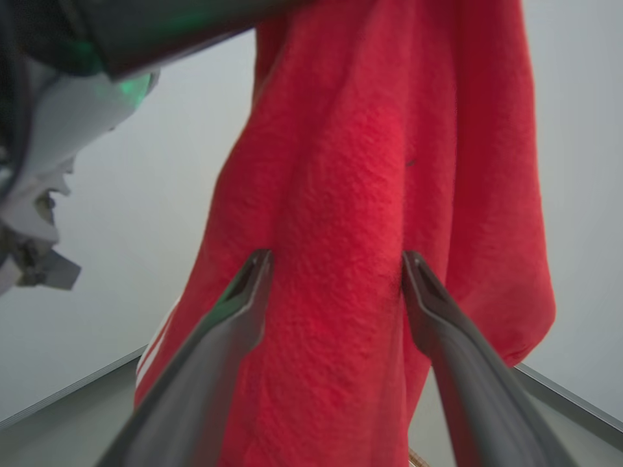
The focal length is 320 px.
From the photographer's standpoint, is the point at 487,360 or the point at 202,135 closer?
the point at 487,360

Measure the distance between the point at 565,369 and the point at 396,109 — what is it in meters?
0.671

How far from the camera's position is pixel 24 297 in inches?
16.92

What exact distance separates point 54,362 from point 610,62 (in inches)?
35.32

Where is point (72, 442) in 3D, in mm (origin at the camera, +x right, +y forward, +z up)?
(-390, 511, -340)

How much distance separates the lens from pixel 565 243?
1.563ft

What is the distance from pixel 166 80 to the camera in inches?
17.53

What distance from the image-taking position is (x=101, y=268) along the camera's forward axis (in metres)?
0.484

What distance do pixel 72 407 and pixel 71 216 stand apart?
0.370 m

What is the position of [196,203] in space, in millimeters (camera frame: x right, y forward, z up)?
(-195, 550, 50)

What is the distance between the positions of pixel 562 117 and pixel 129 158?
0.616 meters

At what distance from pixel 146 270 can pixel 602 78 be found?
722 millimetres

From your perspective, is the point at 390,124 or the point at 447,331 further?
the point at 390,124

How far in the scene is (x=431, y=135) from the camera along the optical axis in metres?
0.118

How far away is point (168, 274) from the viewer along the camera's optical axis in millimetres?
569

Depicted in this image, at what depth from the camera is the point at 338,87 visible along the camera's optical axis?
0.106m

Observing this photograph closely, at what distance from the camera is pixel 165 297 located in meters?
0.587

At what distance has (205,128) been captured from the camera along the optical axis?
503 millimetres

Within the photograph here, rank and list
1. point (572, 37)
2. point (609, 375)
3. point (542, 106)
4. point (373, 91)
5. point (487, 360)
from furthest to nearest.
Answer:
point (609, 375) → point (542, 106) → point (572, 37) → point (373, 91) → point (487, 360)

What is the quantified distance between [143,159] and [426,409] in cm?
65.0

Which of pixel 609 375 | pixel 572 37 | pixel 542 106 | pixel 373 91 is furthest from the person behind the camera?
pixel 609 375

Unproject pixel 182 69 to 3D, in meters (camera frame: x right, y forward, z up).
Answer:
(-0.182, 0.449, 0.232)

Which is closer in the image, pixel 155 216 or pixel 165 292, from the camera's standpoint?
pixel 155 216
